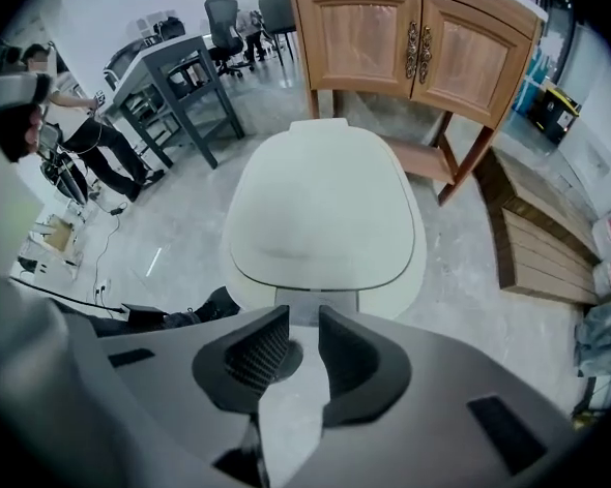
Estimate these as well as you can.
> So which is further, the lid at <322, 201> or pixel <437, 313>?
Pixel <437, 313> is the farther one.
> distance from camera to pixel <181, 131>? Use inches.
It's roughly 35.9 inches from the lens.
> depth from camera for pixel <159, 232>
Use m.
That's 0.734 metres.
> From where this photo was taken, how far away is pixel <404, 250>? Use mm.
128 millimetres.
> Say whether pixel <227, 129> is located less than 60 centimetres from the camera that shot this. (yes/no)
no
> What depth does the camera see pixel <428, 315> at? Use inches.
I'd say 16.6 inches.
